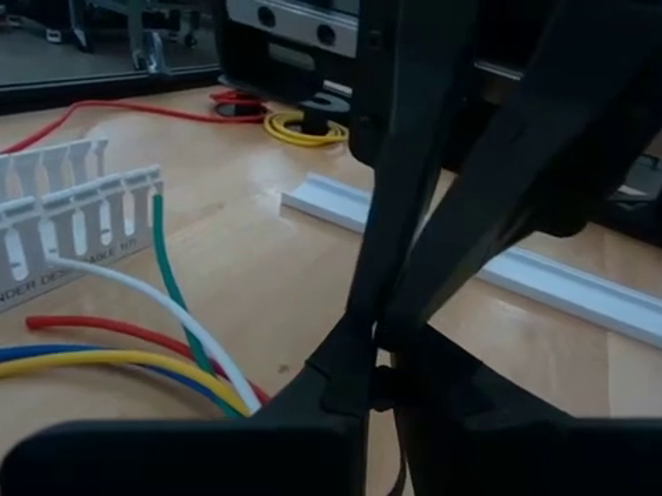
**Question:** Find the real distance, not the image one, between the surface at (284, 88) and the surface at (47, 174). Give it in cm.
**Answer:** I get 17.9 cm.

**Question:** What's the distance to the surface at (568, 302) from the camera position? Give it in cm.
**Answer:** Roughly 28.5 cm from the viewpoint.

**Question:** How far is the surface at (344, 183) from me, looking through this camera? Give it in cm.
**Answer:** It's about 39.1 cm away.

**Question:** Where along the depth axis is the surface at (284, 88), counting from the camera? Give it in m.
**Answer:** About 0.151 m from the camera.

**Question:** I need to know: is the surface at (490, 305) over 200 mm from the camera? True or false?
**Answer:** true

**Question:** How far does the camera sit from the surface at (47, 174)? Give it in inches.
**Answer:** The camera is 10.1 in from the surface at (47, 174).

